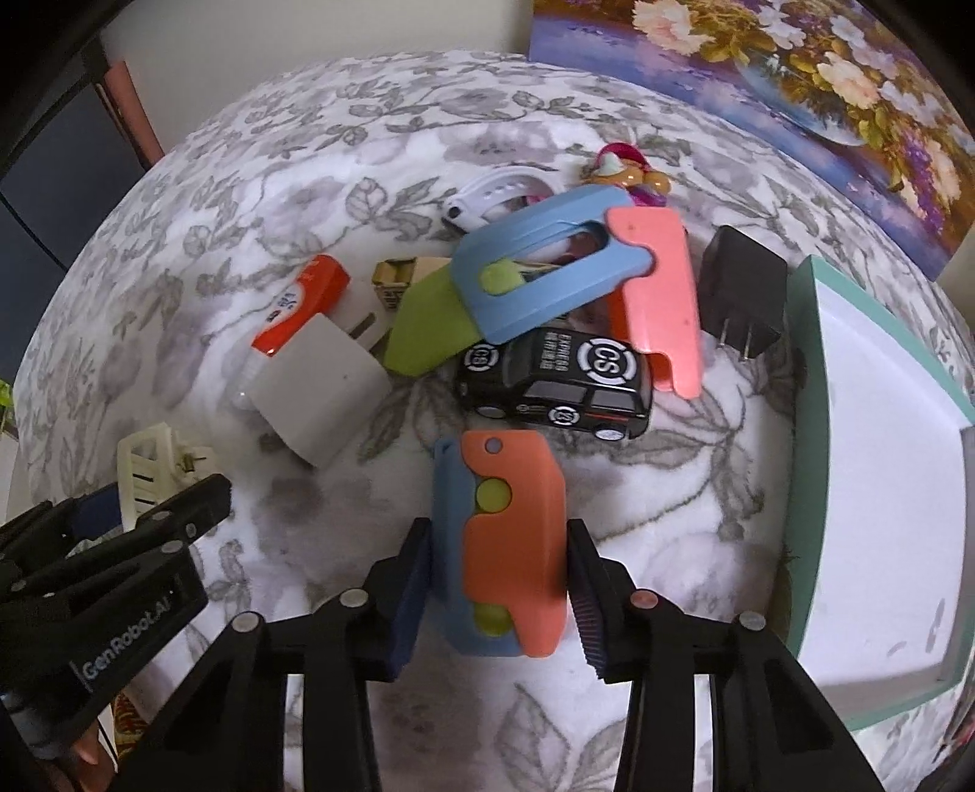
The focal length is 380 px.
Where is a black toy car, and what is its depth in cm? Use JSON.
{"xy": [553, 378], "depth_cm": 11.6}
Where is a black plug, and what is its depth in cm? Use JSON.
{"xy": [743, 279], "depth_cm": 12.9}
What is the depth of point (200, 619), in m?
0.111
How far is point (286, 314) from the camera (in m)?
0.134
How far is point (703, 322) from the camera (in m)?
0.146
